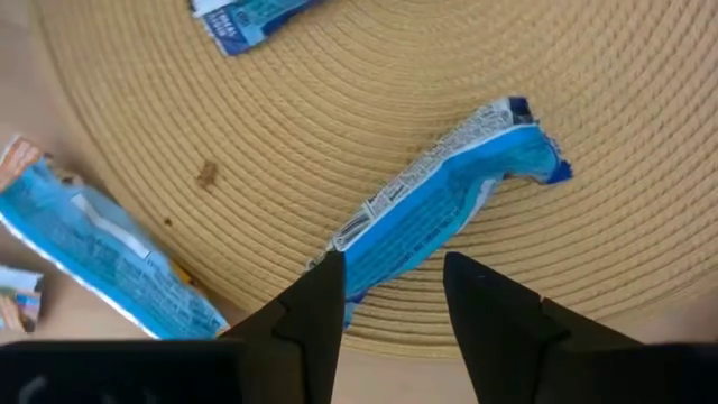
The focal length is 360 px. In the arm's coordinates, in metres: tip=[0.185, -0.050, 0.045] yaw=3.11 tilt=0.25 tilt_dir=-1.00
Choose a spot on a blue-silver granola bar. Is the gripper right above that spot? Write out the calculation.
Blue-silver granola bar: pixel (450, 208)
Spot straight below the gripper: (400, 242)
Gap right in the image ~ 0.019 m
Gap up in the image ~ 0.014 m
Image right, in the arm's axes = (cos(yaw), sin(yaw)) = (cos(3.11), sin(3.11)) = (-1.000, 0.032)
Image up, in the arm's axes = (-sin(yaw), cos(yaw)) = (-0.032, -1.000)
Move = gap right * image right + gap up * image up = 0.019 * (-1.000, 0.032) + 0.014 * (-0.032, -1.000) = (-0.019, -0.013) m
Target = tip + move = (0.185, -0.050) + (-0.019, -0.013) = (0.166, -0.063) m
Distance to move = sqrt((-0.019)**2 + (-0.013)**2) = 0.023 m
Lined up (within 0.02 m)? 0.023 >= 0.02, so no
